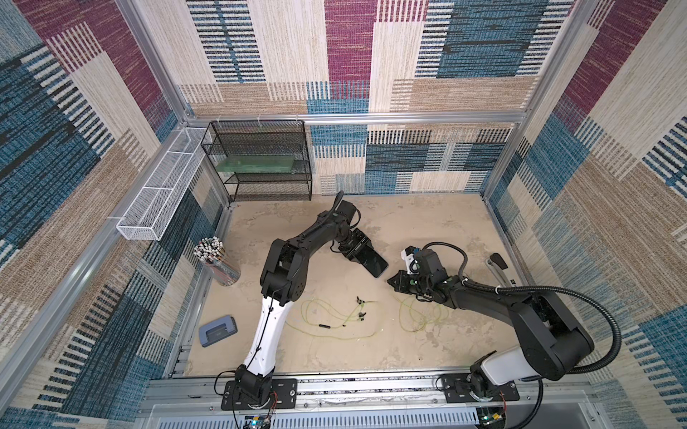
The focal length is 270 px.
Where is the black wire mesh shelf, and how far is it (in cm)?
(251, 158), 108.5 cm
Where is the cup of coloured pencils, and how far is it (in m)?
(225, 271), 0.912 m
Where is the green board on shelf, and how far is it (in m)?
(236, 163), 0.996 m
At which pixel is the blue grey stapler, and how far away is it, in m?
(223, 326), 0.848 m
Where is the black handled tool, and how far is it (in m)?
(495, 261), 0.961 m
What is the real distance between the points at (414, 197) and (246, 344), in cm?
88.3
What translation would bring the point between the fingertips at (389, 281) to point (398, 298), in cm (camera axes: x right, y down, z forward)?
3.1, 6.0, 1.0
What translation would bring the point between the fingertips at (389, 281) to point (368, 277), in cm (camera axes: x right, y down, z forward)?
-6.7, 0.0, 7.3
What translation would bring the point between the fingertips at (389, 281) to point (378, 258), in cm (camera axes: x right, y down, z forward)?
-3.0, -7.2, 6.3
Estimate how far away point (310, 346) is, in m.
0.834
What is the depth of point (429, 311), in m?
0.899
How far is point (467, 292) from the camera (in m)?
0.610
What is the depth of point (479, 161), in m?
1.148
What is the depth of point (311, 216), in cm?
117.1
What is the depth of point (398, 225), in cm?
112.9
